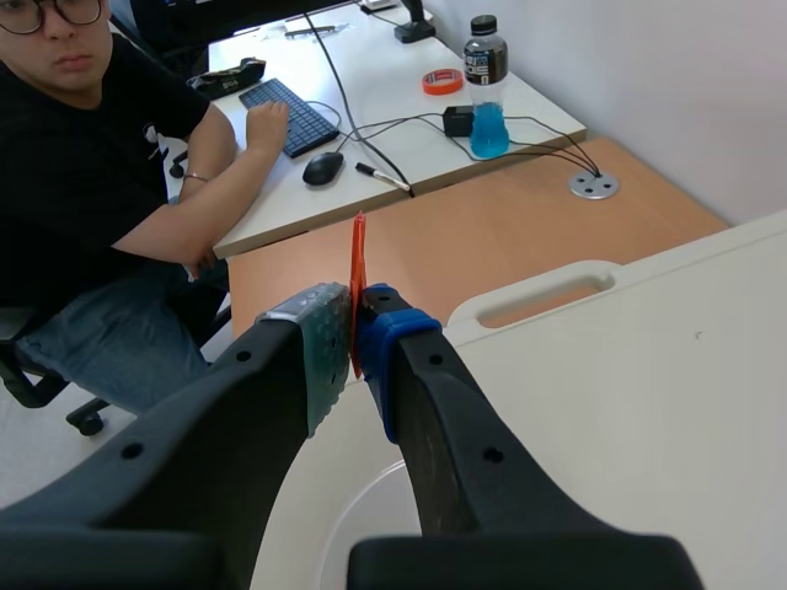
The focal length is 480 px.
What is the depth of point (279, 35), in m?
1.548
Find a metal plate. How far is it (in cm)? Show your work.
Position in the image: (588, 187)
Edge pixels: (569, 184), (618, 187)
Span in pixels = sqrt((618 - 569)^2 + (187 - 184)^2) = 49 px
Real span: about 7.4 cm
Depth = focal length * real span / span in pixels = 480 * 7.4 / 49 = 72.5 cm
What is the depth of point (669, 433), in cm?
25.9
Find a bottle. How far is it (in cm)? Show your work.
Position in the image: (485, 49)
Edge pixels: (470, 86), (503, 85)
Span in pixels = sqrt((503 - 470)^2 + (86 - 85)^2) = 33 px
Real span: about 5.4 cm
Depth = focal length * real span / span in pixels = 480 * 5.4 / 33 = 78.5 cm
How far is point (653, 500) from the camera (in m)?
0.238
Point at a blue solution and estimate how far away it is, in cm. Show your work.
Position in the image: (490, 141)
Edge pixels: (490, 102), (490, 156)
Span in pixels = 156 - 102 = 54 px
Real span: about 9.0 cm
Depth = focal length * real span / span in pixels = 480 * 9.0 / 54 = 80.0 cm
